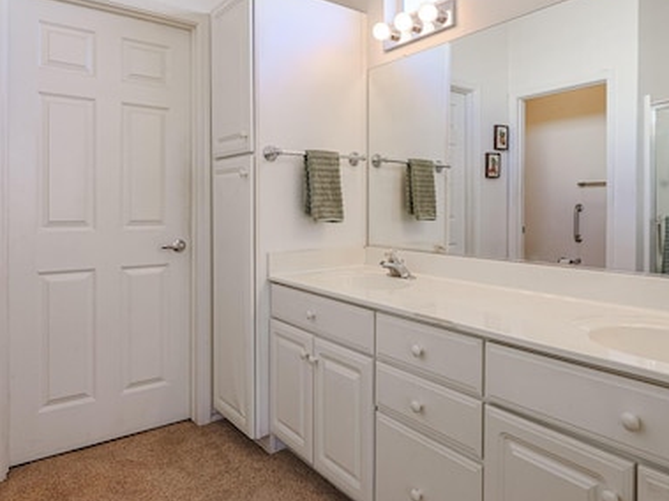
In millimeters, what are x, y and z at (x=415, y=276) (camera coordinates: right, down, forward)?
(372, 109, 2160)

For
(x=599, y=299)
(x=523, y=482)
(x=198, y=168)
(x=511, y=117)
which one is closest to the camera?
(x=523, y=482)

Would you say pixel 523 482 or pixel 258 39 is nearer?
pixel 523 482

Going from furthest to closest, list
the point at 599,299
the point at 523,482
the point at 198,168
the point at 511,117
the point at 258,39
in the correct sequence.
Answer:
the point at 198,168 > the point at 258,39 > the point at 511,117 > the point at 599,299 > the point at 523,482

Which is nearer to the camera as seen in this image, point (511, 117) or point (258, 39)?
point (511, 117)

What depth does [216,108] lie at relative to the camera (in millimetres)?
2425

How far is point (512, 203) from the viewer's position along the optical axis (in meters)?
1.78

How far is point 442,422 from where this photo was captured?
4.41 feet

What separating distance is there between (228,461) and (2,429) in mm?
881

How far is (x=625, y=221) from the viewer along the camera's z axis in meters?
1.42

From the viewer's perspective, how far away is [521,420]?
1.13 meters

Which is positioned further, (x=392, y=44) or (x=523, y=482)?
(x=392, y=44)

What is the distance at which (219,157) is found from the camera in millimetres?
2412

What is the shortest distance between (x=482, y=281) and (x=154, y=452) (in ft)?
5.40

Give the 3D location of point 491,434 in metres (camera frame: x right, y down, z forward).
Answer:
(0.39, 0.45, 1.20)

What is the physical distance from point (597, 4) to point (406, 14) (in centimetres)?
87

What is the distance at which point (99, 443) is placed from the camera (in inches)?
96.4

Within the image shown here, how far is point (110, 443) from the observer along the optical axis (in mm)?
2452

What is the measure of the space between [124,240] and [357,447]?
1.47m

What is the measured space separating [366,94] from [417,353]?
59.7 inches

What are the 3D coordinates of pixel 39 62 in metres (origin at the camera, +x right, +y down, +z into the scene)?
(-1.23, -0.81, 2.18)

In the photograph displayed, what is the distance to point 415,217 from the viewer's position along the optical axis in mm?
2207

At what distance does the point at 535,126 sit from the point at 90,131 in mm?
1927
